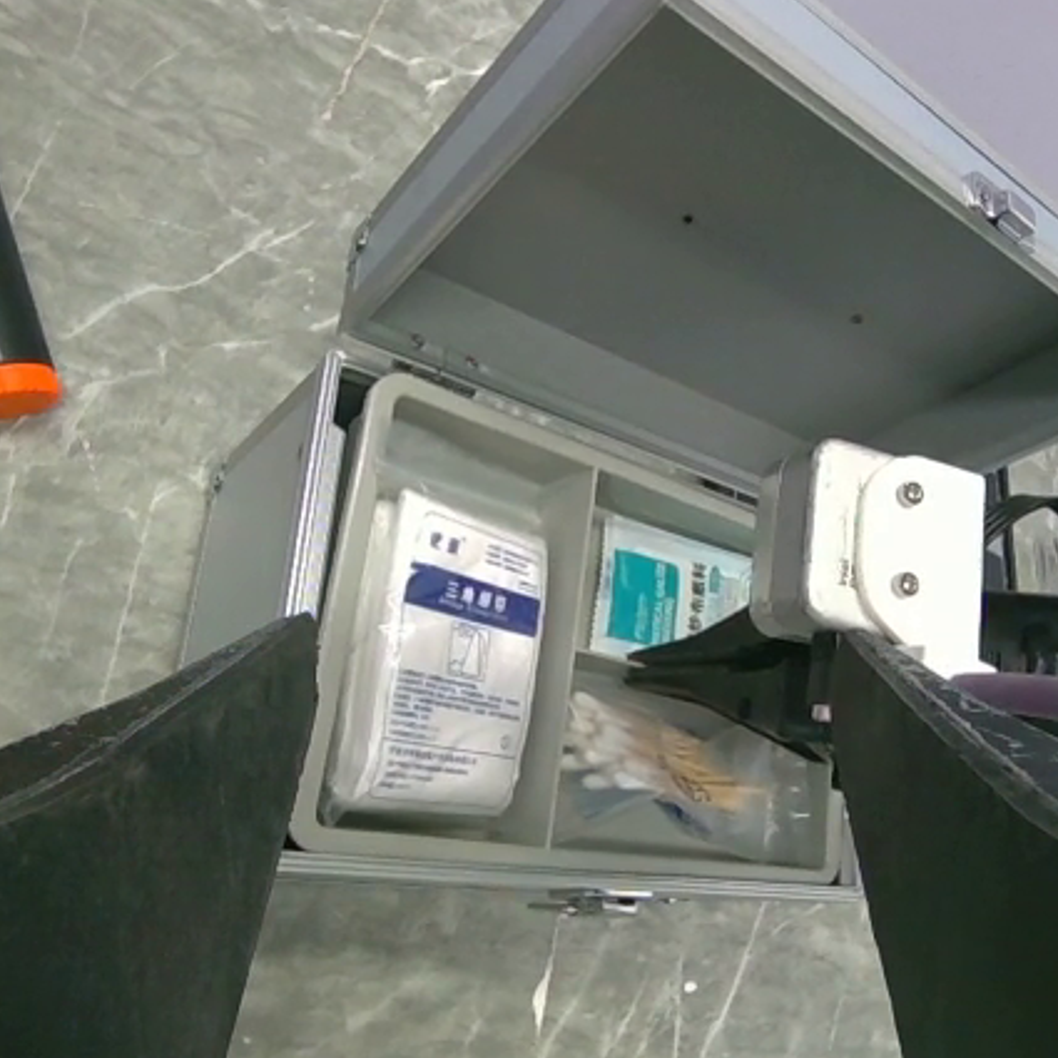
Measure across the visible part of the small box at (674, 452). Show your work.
Real size ≈ 25.6 cm
Endpoints: (417, 883), (897, 80)
Apparent size = √((897 - 417)² + (883 - 80)²) = 936 px
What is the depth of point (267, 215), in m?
0.447
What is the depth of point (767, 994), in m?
0.503
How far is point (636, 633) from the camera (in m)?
0.372
